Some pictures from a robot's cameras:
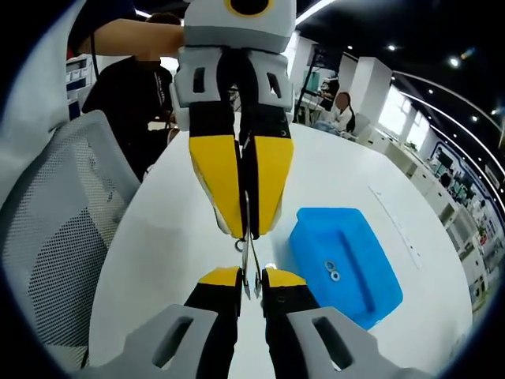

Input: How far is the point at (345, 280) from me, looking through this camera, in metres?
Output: Approximately 0.188 m
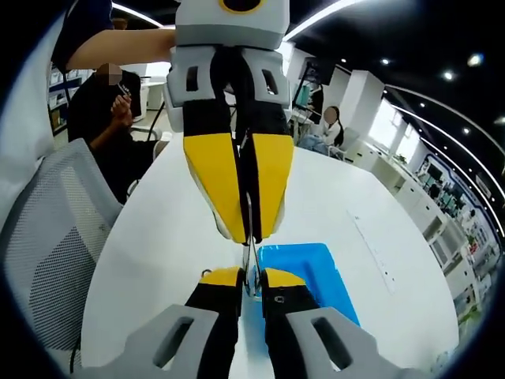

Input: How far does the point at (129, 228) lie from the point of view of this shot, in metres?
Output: Approximately 0.224 m
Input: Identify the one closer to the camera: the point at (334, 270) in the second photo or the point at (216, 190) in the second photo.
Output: The point at (216, 190) in the second photo
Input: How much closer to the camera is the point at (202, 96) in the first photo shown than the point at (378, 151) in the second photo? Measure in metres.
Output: 2.425 m
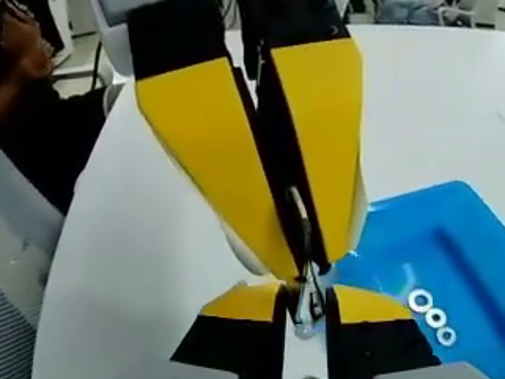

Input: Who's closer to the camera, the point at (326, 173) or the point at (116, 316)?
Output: The point at (326, 173)
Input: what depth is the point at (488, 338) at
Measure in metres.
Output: Approximately 0.180 m
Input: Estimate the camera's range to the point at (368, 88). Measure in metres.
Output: Approximately 0.466 m
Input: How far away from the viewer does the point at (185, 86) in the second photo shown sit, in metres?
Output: Approximately 0.068 m
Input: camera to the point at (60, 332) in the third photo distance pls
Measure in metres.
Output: Approximately 0.218 m
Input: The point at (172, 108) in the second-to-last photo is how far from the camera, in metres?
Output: Approximately 0.066 m
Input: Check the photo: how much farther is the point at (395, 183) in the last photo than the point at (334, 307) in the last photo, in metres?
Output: Approximately 0.220 m
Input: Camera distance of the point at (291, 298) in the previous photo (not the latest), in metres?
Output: Approximately 0.068 m
